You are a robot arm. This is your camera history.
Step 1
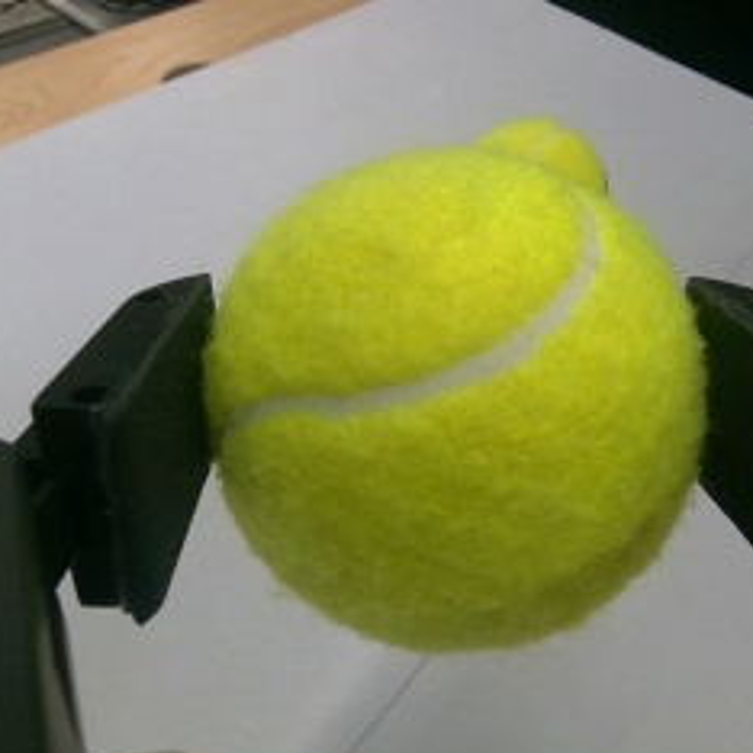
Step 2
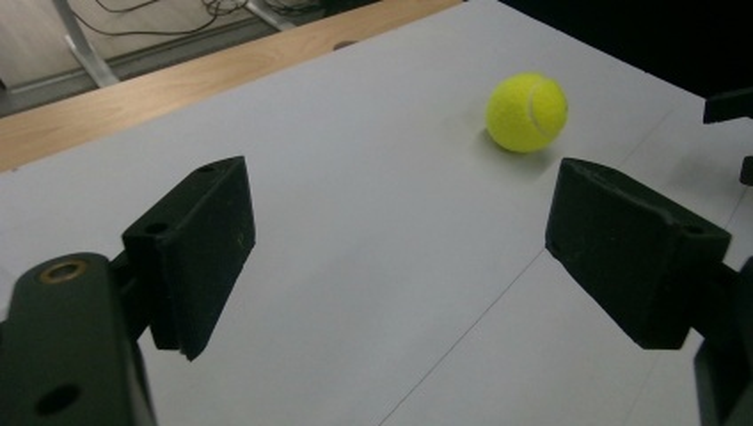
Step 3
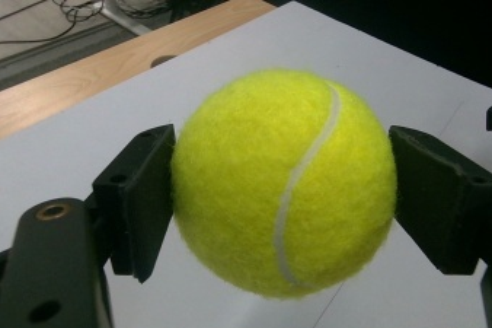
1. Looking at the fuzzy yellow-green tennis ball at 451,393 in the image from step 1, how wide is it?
About 64 mm.
